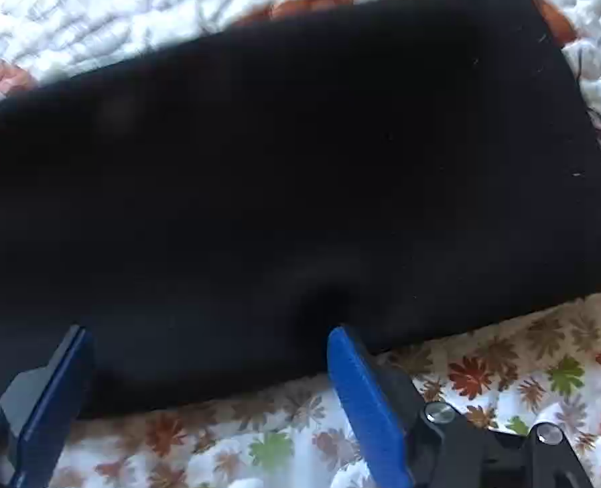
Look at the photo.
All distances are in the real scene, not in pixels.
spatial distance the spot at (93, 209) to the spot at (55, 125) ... 38 mm
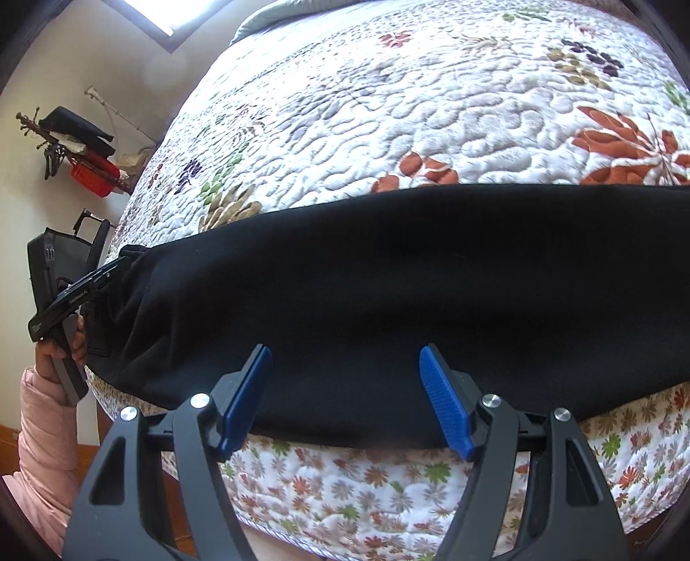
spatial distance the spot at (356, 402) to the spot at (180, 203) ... 365 mm
